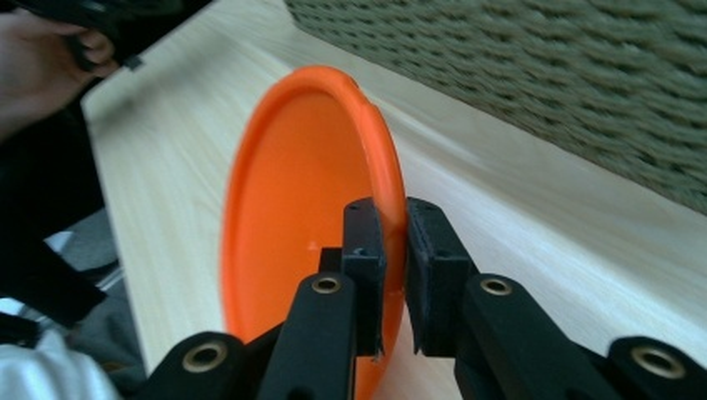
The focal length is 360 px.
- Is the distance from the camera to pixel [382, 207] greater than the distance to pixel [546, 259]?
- no
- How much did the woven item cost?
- I can't tell its price from the photo.
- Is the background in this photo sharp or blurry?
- Somewhat blurry
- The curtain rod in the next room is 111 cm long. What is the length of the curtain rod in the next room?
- 111 cm
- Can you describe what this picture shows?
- A black gripper holds the rim of an orange dish above a light wooden surface, with a woven item behind it and a person's hand at the upper left.
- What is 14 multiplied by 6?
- 84
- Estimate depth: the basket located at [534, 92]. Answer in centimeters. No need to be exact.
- roughly 18 centimeters
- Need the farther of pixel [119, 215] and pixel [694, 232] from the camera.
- pixel [119, 215]
